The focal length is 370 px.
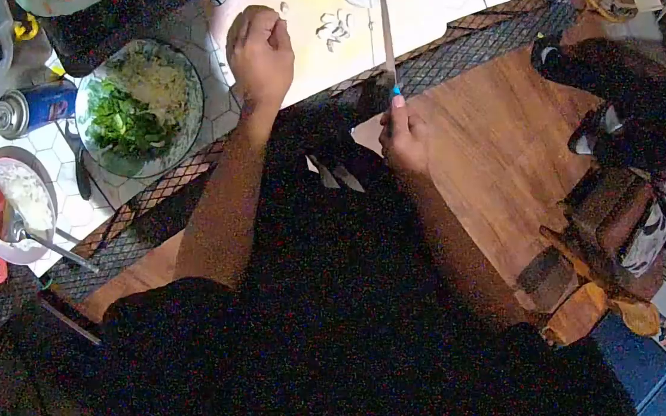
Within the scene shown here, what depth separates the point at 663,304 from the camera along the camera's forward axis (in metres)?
1.702

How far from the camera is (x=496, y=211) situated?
1793 mm

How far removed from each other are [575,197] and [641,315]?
38.09 inches

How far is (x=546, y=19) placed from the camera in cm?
136.2

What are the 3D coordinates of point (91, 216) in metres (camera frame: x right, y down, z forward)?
(-0.425, 0.007, 0.546)

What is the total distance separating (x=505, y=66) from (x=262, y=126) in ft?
4.881

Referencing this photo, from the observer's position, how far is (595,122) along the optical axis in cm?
159.3

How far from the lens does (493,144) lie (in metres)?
1.670

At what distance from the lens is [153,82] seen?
483mm

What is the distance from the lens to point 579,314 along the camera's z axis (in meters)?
1.638

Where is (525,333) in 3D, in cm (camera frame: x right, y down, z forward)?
(99.0, 63.2, 162.1)

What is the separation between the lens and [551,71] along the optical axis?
150.4 cm

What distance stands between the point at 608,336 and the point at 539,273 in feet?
2.141

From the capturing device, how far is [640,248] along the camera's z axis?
1.480m

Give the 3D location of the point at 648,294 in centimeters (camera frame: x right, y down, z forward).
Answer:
(204.1, 51.4, 167.2)
